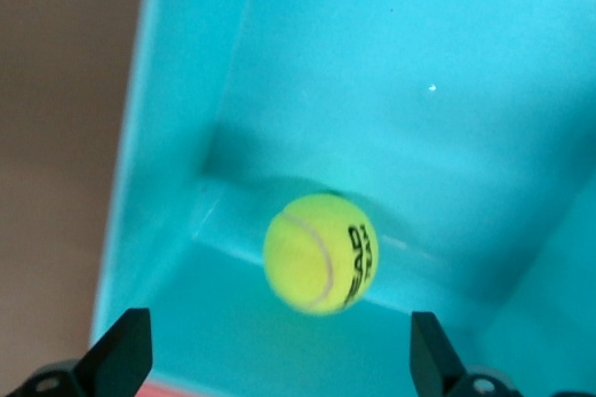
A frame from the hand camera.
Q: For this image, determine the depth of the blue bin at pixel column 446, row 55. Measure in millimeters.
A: 235mm from the camera.
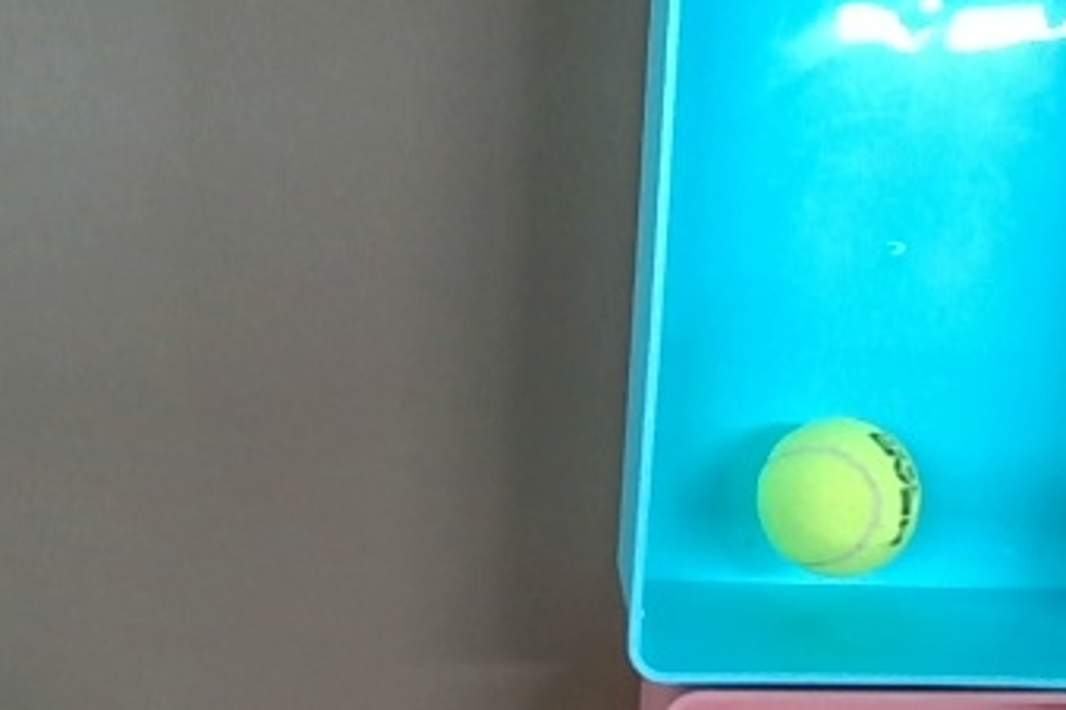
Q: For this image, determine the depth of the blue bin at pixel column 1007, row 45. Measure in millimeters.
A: 503mm from the camera.
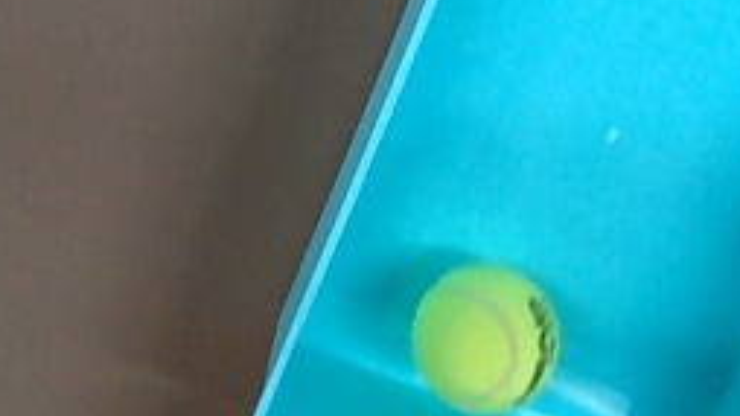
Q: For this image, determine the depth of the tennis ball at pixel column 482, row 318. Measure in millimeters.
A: 494mm from the camera.
